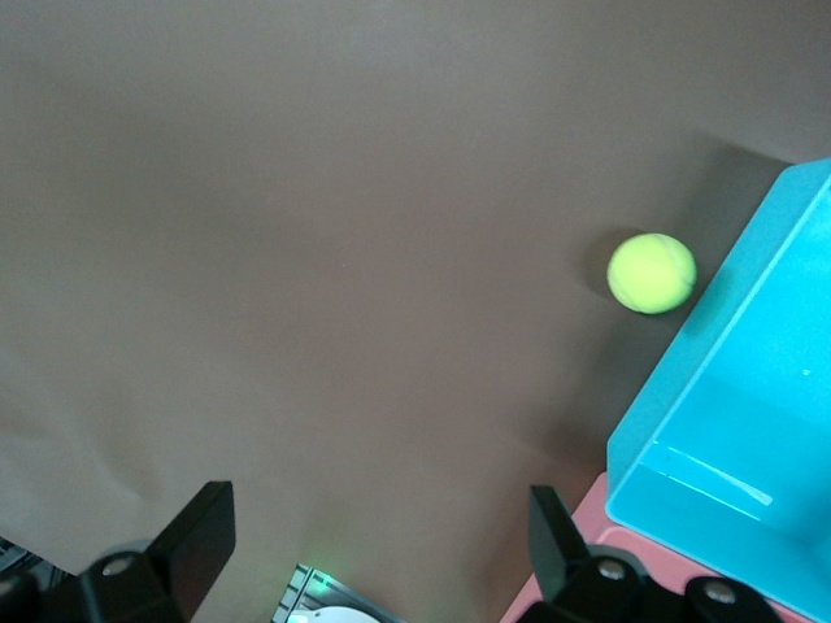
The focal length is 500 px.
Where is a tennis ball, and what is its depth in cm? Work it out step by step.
Pixel: (651, 273)
Edges: (651, 232), (651, 314)
Span in the image = 314 - 232 = 82 px
Actual span: about 7.0 cm
Distance = focal length * actual span / span in the image = 500 * 7.0 / 82 = 42.7 cm
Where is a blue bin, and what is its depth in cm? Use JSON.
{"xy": [727, 428], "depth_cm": 47.5}
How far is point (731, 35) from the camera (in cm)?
39.1
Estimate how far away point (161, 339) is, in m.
0.602
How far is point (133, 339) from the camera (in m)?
0.612
